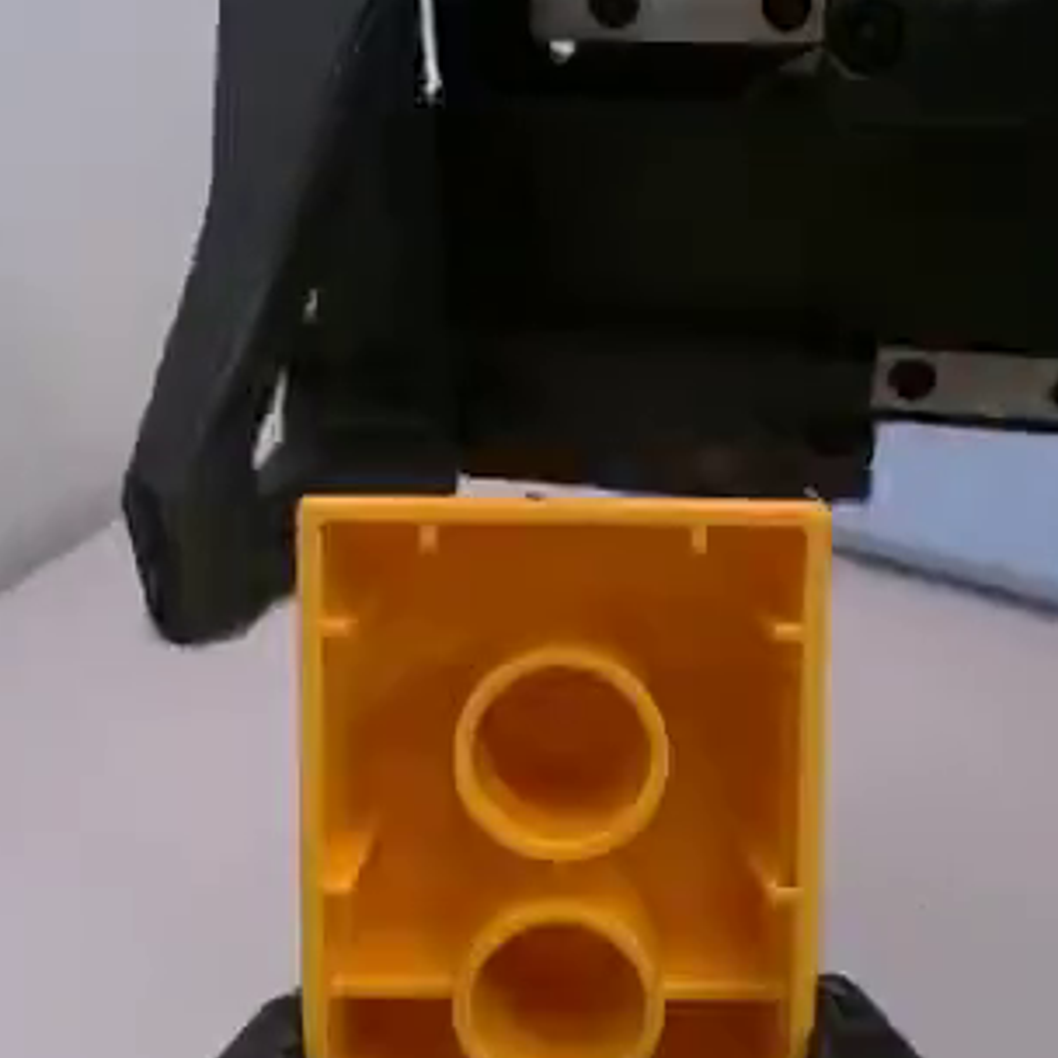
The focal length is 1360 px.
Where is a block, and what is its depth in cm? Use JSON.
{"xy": [562, 694], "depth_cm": 8.8}
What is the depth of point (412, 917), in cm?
8.9
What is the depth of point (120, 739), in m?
0.454
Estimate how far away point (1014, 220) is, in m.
0.149
